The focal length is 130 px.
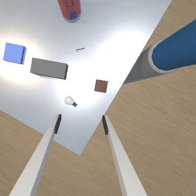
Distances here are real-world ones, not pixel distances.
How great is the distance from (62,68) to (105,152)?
0.976 metres

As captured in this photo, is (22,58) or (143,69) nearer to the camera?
(22,58)

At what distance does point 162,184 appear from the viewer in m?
1.155

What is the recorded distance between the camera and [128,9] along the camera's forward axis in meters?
0.344

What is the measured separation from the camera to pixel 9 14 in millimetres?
320

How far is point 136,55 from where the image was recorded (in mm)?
352

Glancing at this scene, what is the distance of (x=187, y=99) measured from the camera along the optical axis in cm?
113.7

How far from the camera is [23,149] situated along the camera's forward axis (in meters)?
1.048

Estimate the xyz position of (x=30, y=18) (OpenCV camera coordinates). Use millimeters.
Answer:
(-184, -218, 325)

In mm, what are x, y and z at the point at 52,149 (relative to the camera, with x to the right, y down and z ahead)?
(-401, 452, 1068)

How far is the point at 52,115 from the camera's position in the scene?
13.43 inches

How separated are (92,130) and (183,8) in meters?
1.318

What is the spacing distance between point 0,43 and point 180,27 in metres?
1.299

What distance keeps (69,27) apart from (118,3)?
0.145m

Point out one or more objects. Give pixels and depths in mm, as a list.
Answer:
- bulb [70, 101]: 323 mm
- tile [14, 53]: 317 mm
- cube [101, 86]: 318 mm
- block [49, 68]: 309 mm

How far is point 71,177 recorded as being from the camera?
1092mm

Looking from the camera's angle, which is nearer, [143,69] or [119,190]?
[143,69]
